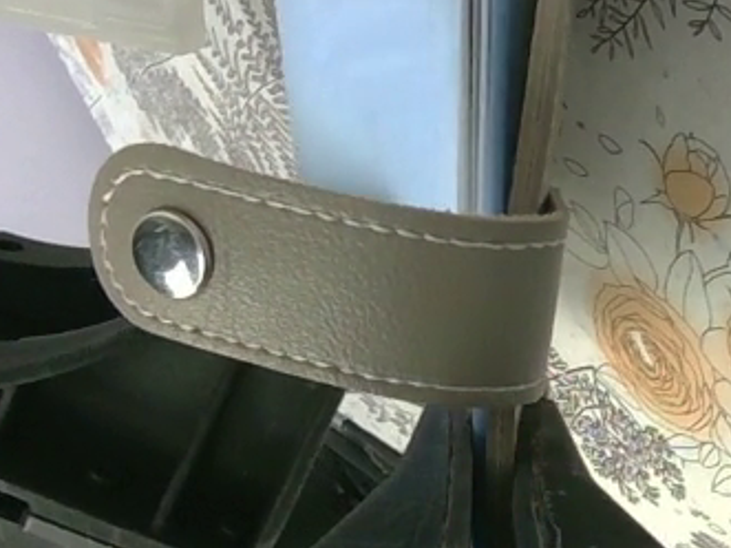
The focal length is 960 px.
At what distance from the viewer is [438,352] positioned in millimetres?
101

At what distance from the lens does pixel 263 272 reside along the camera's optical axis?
10.2cm

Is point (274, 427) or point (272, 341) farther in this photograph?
point (274, 427)

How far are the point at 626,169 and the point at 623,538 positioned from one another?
10.9 cm

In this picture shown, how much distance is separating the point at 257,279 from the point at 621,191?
0.107m

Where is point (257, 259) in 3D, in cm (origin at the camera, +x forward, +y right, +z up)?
(10.2, -1.1, 0.1)

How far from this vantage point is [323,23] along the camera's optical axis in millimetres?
207

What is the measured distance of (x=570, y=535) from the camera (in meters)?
0.086

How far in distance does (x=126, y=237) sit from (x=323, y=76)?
11.6cm

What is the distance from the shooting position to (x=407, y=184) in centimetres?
20.1

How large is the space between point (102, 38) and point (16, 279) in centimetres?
7.5

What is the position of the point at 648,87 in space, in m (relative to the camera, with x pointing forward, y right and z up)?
(0.164, 0.050, 0.033)

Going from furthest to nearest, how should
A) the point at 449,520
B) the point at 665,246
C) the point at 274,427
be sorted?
the point at 274,427 > the point at 665,246 > the point at 449,520

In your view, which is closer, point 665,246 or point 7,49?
point 665,246

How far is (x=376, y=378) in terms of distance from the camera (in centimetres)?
10.3

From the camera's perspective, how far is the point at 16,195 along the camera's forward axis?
0.772 m

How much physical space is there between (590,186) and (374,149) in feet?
0.153

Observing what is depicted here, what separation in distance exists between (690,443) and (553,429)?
0.107 m

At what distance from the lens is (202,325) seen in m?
0.105

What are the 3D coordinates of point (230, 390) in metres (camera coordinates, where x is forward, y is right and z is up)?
(0.211, -0.028, -0.025)

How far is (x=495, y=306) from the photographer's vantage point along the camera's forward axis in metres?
0.100

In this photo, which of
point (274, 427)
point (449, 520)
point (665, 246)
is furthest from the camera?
point (274, 427)
